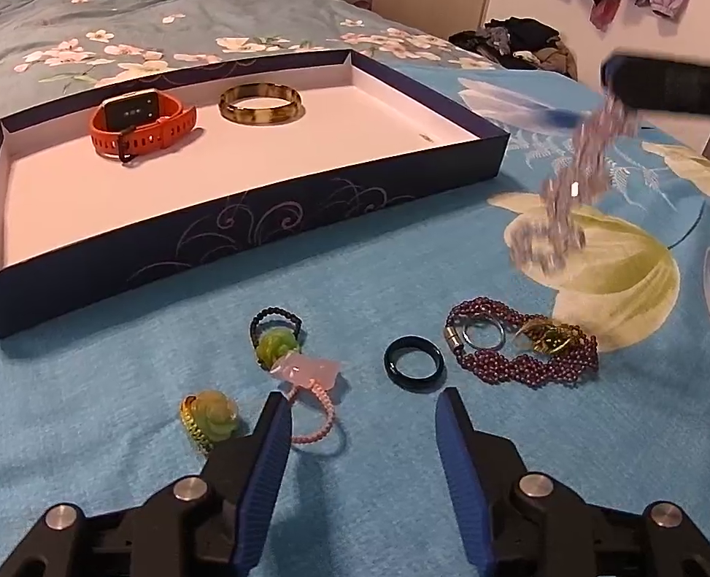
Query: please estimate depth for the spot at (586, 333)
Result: It's about 18.5 centimeters away.
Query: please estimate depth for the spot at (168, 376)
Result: It's about 14.7 centimeters away.
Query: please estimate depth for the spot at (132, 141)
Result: It's about 23.8 centimeters away.
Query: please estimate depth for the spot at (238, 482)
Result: It's about 8.0 centimeters away.
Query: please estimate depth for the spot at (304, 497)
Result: It's about 12.4 centimeters away.
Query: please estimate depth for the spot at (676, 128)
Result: It's about 122.8 centimeters away.
